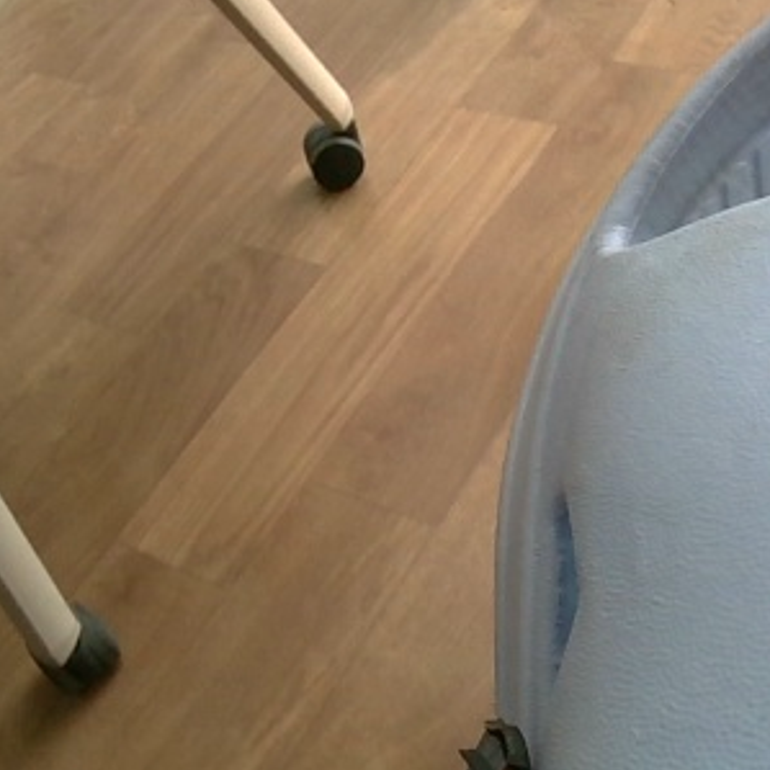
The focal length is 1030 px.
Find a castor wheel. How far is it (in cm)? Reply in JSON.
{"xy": [330, 148], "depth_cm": 83.2}
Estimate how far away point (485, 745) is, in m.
0.09
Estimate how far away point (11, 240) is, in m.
0.95
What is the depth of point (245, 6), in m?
0.72
